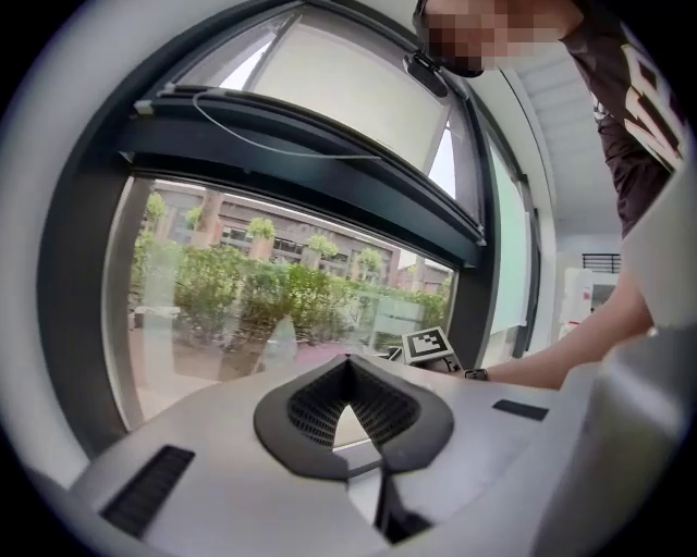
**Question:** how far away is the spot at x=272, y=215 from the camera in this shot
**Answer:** 26.3 cm

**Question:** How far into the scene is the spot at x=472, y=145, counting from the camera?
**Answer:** 42.8 cm

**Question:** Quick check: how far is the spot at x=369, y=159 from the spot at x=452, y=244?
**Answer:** 27.5 cm

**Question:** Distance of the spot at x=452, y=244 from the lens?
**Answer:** 35.1 cm

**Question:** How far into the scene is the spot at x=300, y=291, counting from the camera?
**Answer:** 30.4 cm

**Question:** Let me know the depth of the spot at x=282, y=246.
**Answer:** 28.1 cm

